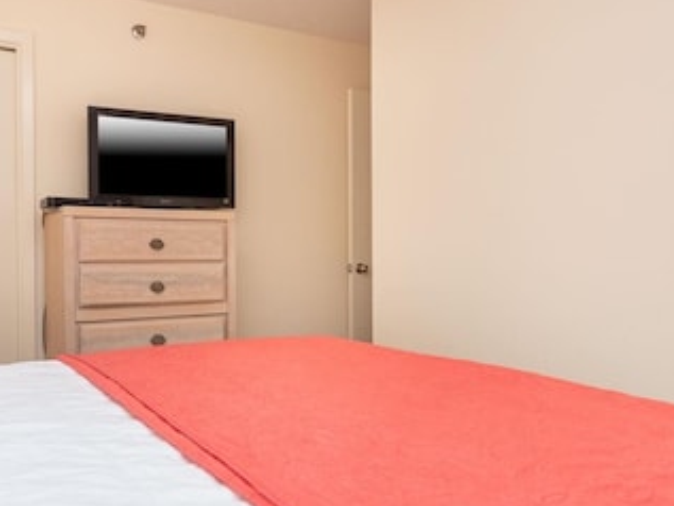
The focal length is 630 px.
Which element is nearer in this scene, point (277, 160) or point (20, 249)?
point (20, 249)

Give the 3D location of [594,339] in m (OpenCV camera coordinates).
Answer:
(0.86, 0.30, 2.24)

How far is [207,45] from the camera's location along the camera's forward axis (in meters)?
3.64

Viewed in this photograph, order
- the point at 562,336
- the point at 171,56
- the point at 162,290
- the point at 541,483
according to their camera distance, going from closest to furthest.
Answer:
the point at 541,483
the point at 562,336
the point at 162,290
the point at 171,56

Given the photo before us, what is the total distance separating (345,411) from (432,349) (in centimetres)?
176

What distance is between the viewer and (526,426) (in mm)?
1070

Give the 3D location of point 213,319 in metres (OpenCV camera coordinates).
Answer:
(-0.62, 0.34, 3.07)

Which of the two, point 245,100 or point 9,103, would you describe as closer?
point 9,103

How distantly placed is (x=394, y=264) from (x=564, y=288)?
35.6 inches

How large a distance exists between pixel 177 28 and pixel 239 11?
1.22ft

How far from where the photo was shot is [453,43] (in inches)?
108

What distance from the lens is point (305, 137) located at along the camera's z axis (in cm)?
404

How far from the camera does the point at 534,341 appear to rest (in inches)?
95.4

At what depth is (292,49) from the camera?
13.1 ft

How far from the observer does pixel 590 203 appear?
2.25 m

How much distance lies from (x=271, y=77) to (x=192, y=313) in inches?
65.7

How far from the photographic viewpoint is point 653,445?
964 mm

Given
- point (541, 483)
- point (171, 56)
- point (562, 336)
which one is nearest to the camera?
point (541, 483)

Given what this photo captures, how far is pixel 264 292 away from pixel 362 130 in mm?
1256

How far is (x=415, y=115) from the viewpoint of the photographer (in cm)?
295

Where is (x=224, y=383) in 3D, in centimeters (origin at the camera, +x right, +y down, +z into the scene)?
(-25, 29, 136)

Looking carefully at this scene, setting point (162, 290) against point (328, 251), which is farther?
point (328, 251)

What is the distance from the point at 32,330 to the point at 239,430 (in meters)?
2.46
